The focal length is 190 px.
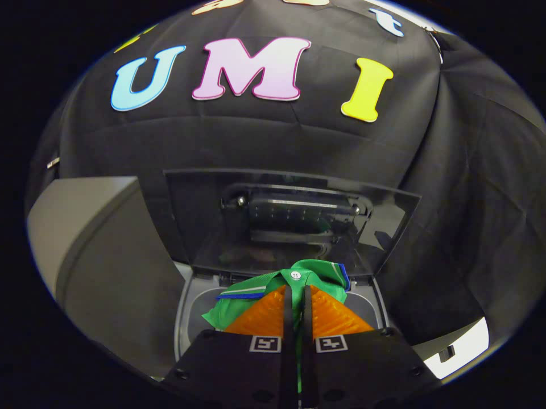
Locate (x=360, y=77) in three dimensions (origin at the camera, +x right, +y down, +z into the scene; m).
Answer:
(0.280, -0.525, 0.451)

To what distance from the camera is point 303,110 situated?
0.54 metres

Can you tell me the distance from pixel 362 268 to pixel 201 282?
35.3cm

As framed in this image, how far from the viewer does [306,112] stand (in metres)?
0.55

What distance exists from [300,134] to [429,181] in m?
0.58

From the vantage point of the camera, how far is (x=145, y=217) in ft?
0.84

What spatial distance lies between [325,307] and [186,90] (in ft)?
2.34

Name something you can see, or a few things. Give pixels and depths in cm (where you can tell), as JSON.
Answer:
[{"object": "dark translucent washing machine lid", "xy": [204, 216]}, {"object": "small white button", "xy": [295, 274]}, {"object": "grey top-loading washing machine", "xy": [188, 307], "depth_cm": 30.0}, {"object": "grey flat panel", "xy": [96, 244]}, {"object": "black cloth booth wall", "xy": [471, 199]}]

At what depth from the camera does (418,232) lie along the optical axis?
0.64 m

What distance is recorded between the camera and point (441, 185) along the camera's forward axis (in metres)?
0.52

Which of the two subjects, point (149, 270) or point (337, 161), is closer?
point (149, 270)

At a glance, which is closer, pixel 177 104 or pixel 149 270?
pixel 149 270

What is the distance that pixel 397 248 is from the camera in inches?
29.60

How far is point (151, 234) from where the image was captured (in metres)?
0.27

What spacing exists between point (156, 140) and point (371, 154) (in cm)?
82.4

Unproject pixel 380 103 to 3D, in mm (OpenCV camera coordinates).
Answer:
(376, -441, 509)

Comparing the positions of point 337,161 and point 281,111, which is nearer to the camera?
point 281,111

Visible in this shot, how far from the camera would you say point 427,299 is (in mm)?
506
